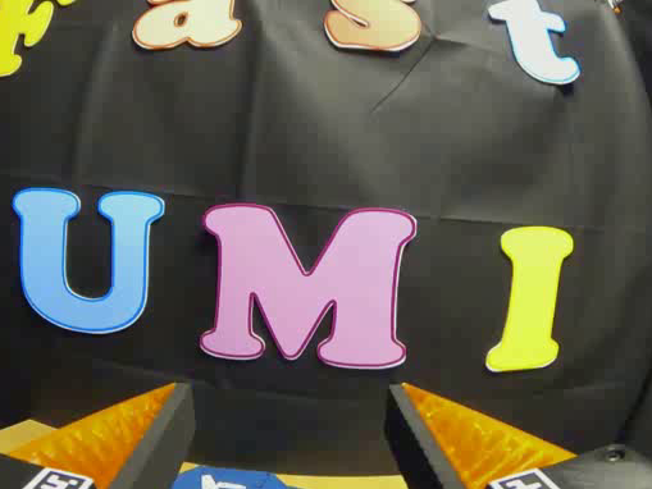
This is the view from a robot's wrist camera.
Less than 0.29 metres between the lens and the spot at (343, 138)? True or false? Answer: false
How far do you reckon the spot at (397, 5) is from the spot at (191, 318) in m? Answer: It comes to 0.824 metres.
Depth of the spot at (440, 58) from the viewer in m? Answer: That's 0.719 metres.
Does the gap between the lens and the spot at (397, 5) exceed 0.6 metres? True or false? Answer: true
